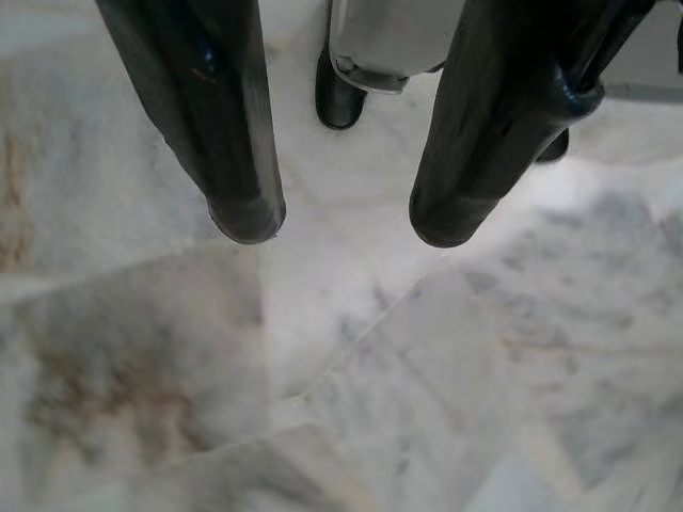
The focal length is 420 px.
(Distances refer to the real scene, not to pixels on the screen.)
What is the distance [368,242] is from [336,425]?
0.292 metres

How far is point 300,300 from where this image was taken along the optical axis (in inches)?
25.02

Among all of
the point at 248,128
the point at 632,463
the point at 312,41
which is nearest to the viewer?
the point at 248,128

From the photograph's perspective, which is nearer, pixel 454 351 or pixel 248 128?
pixel 248 128

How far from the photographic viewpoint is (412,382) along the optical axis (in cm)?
66.6

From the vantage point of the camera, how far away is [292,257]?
62.6cm

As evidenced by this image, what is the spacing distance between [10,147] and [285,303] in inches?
17.18

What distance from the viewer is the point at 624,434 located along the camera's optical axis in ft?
2.452

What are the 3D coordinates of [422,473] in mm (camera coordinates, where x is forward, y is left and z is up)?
(687, -124, -360)

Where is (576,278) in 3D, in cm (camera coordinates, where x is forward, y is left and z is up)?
(66.6, -36.5, -4.2)

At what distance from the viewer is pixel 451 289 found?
0.652 m

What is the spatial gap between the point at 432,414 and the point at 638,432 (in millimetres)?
398

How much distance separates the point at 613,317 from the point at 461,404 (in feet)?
0.934

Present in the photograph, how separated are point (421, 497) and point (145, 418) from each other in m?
0.458

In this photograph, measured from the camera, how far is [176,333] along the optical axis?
2.047 feet

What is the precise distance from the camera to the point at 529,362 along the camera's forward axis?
2.229ft

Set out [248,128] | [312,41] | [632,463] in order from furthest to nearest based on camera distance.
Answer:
[632,463], [312,41], [248,128]

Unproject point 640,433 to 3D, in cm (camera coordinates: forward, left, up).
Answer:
(75.4, -52.9, -32.5)

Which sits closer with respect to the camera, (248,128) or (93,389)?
(248,128)

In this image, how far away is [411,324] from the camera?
65.5 cm

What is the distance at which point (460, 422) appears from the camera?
682mm

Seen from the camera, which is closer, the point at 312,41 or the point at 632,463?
the point at 312,41

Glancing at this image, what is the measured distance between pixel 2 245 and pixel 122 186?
0.620 feet
